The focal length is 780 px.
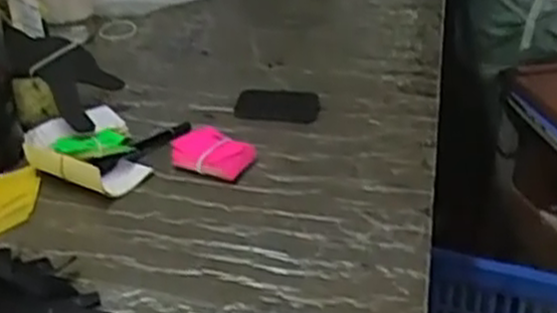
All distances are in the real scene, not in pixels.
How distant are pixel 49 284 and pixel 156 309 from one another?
84 millimetres

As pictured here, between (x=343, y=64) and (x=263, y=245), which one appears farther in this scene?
(x=343, y=64)

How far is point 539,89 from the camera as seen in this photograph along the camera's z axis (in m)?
1.394

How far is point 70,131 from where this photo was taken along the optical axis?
0.734 m

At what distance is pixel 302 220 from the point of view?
665mm

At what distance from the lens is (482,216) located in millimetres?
1434

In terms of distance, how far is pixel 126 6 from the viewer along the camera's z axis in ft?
3.527

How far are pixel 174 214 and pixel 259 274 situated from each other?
4.24 inches

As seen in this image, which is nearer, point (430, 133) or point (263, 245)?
point (263, 245)

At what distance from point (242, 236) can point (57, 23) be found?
1.468 feet

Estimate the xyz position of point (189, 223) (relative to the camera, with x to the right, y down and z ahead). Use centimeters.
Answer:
(-7.5, 5.7, 65.9)

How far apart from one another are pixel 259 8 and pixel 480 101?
0.522 m

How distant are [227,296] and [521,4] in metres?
1.082

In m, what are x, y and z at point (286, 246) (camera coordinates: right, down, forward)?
(0.006, 0.072, 0.633)

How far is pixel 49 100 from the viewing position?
779 mm

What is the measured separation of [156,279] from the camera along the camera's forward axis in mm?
597

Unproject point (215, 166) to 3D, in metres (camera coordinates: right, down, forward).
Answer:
(-0.058, 0.009, 0.720)

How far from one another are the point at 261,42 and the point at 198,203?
0.366m

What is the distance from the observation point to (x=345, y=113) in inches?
32.46

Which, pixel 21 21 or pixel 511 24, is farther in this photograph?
pixel 511 24

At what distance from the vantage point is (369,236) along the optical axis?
0.640m

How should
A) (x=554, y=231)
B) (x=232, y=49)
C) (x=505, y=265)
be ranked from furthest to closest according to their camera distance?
1. (x=554, y=231)
2. (x=232, y=49)
3. (x=505, y=265)

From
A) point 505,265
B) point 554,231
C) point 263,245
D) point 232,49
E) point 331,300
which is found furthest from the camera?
point 554,231
